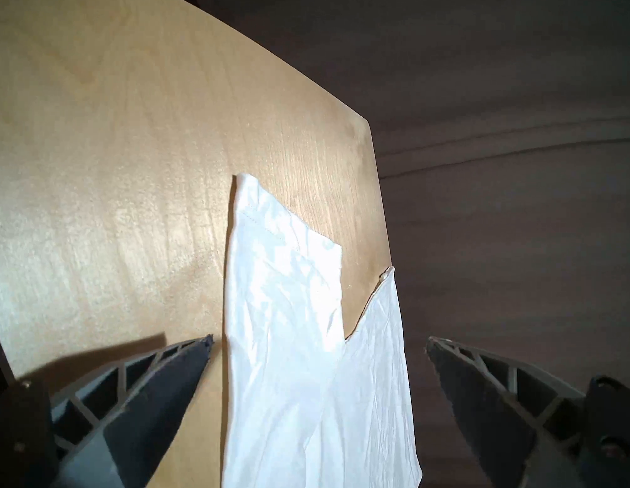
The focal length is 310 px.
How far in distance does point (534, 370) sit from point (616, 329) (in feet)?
4.35

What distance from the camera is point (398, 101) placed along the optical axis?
104.1 centimetres

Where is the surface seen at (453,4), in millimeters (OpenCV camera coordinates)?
(459, -812, 904)

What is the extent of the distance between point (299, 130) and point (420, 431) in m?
1.40

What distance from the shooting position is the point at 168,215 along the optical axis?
142 millimetres

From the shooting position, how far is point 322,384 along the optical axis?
10.22 inches

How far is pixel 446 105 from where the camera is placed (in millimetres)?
985

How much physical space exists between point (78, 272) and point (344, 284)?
0.28 meters

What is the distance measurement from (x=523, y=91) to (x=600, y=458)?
1179 mm

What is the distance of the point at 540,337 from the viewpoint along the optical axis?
3.222ft

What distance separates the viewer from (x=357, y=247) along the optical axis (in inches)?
16.09

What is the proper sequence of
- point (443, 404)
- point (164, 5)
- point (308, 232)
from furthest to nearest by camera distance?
point (443, 404) > point (308, 232) > point (164, 5)

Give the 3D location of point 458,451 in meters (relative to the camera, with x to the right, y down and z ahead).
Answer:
(0.625, 0.902, 1.170)

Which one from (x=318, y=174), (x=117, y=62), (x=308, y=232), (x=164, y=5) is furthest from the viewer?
(x=318, y=174)

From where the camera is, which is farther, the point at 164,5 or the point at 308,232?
the point at 308,232

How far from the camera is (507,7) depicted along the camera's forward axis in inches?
33.15

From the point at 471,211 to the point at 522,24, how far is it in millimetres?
649

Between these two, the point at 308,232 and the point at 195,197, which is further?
the point at 308,232

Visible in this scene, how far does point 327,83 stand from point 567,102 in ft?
2.70

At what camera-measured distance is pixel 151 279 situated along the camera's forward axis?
12.9 cm

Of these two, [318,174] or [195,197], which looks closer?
[195,197]

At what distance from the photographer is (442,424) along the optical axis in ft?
3.87

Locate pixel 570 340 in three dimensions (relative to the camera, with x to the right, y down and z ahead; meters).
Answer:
(0.919, 0.340, 0.942)
